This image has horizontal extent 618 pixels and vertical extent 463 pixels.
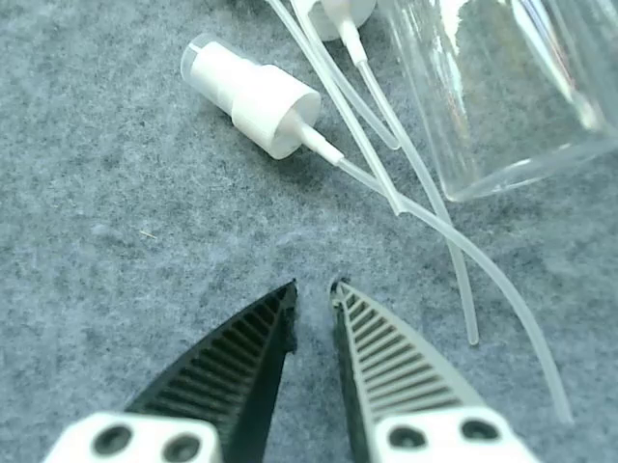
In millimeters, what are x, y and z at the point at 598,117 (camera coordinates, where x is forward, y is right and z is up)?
(126, 83, 33)

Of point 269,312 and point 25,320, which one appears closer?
point 269,312

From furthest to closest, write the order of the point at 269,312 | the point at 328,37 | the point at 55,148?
the point at 55,148 > the point at 328,37 > the point at 269,312

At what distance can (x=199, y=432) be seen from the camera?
7.3 cm

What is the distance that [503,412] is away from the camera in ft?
0.410

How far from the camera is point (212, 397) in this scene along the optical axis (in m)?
0.088

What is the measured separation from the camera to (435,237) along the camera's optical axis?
13.2 centimetres

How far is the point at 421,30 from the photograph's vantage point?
0.137 metres

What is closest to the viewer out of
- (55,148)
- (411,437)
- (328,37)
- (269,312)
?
(411,437)

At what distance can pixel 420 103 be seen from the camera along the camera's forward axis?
0.135 meters

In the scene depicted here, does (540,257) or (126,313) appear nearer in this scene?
(540,257)

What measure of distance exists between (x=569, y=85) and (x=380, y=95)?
5.4 cm

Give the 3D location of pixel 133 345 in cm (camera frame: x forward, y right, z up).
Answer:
(14.8, -5.9, -3.9)

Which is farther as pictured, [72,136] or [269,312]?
[72,136]

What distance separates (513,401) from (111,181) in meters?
0.146

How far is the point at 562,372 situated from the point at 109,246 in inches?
5.81

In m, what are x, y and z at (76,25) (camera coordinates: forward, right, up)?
(0.160, -0.085, 0.075)

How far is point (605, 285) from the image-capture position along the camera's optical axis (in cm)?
12.3

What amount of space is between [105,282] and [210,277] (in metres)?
0.038

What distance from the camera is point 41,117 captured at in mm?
160

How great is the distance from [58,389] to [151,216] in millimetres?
68

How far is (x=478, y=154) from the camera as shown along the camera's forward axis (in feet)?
0.430

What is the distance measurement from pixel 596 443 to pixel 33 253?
189 millimetres
